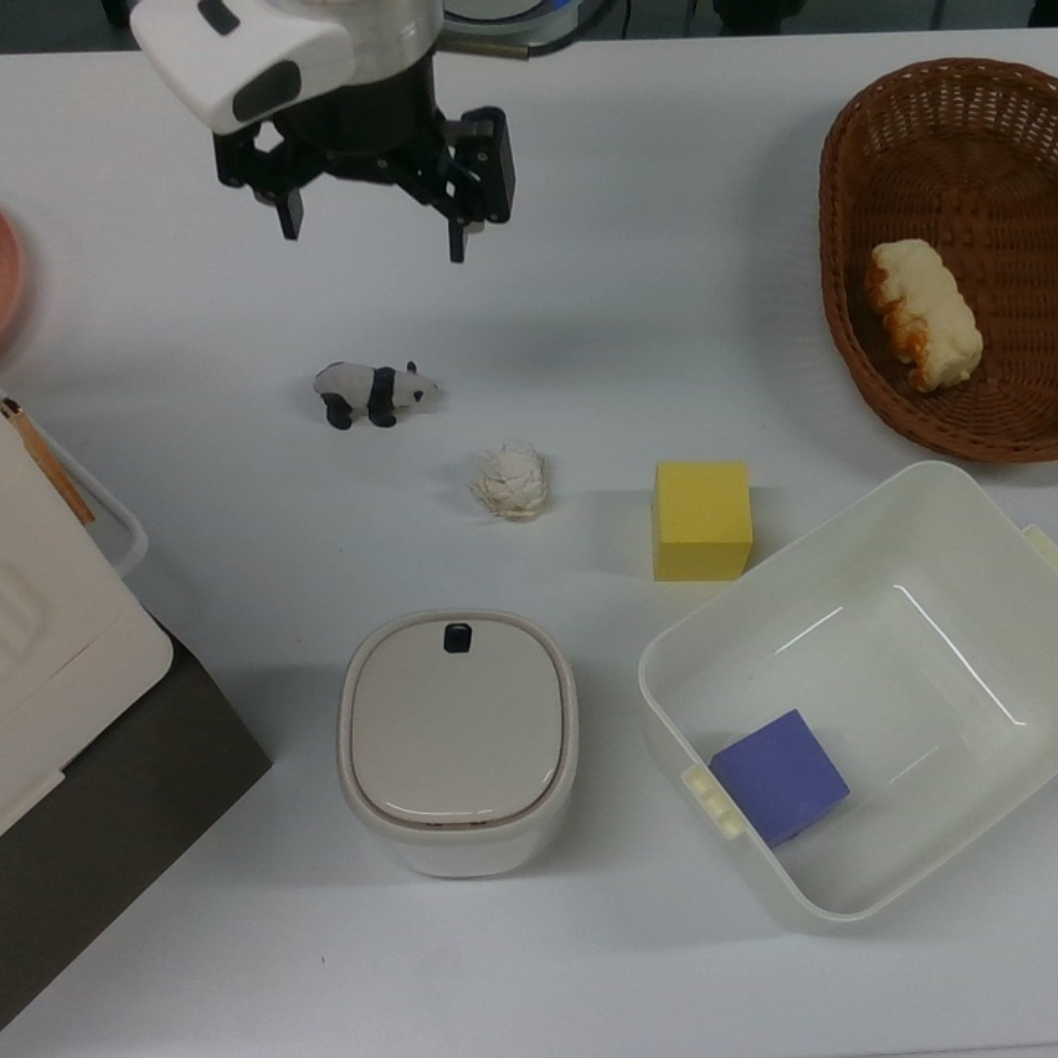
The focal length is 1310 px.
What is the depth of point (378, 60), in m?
0.556
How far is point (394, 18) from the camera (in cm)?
54.0
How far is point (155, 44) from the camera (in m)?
0.537
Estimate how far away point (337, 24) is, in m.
0.529
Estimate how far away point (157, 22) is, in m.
0.537
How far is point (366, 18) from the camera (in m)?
0.532
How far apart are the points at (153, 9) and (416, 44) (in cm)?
10.8
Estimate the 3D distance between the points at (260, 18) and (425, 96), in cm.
10.1
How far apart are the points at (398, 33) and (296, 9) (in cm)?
4.5
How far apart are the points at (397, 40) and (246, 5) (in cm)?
6.2
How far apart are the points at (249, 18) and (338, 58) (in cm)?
3.8
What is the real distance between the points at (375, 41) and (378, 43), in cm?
0.2
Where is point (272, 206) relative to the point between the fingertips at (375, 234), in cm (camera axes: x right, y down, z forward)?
-5.2, -0.9, -2.5
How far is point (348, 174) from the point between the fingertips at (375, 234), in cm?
6.7
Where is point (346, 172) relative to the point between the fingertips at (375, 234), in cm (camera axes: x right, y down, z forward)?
-0.4, -1.7, -6.6
